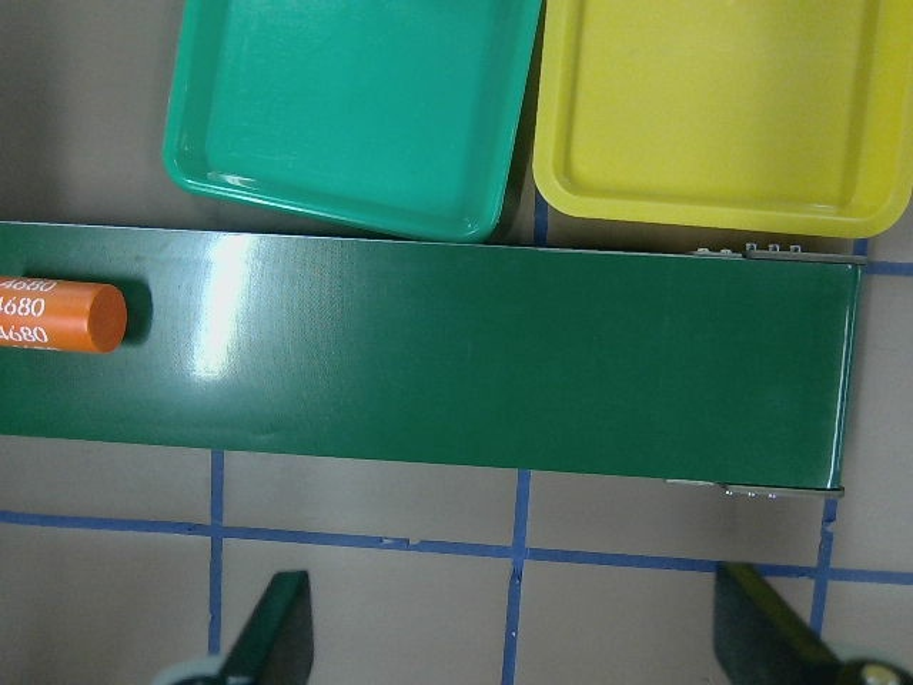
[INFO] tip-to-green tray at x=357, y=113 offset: 90 mm left, then 191 mm up, then 362 mm forward
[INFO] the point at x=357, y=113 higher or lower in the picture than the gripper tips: higher
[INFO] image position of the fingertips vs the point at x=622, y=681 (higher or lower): higher
